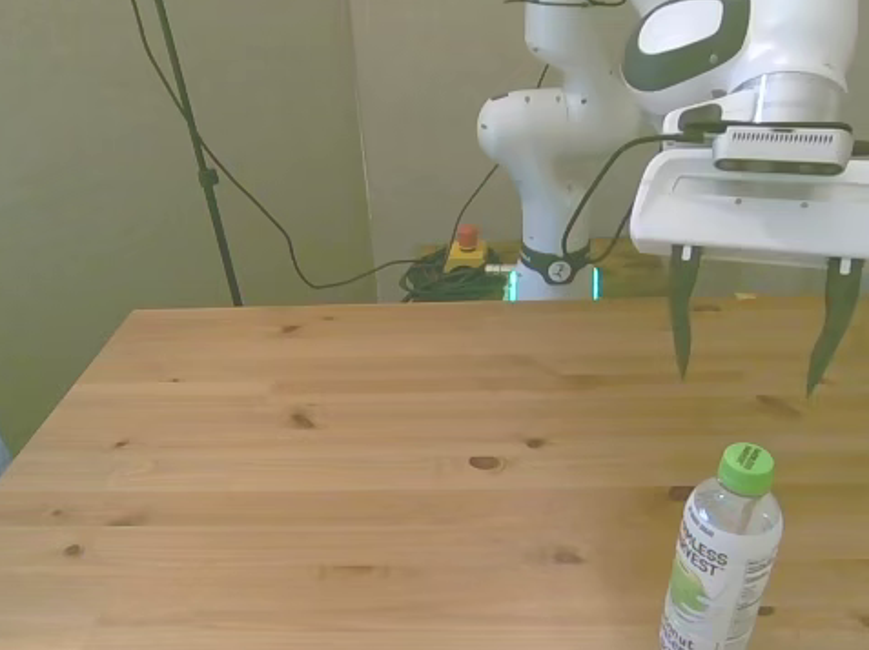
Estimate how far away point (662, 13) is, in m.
0.58
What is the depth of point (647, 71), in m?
0.58
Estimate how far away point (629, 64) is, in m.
0.60
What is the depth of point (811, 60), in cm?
51.5
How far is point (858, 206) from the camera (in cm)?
50.1
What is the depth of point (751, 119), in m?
0.52
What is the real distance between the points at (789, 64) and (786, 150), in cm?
6.3
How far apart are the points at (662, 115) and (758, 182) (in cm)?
12.1
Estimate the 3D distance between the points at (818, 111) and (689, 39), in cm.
11.7
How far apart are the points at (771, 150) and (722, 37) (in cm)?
10.0
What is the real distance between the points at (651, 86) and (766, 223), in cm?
15.5
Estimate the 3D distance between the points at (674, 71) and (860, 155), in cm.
15.3
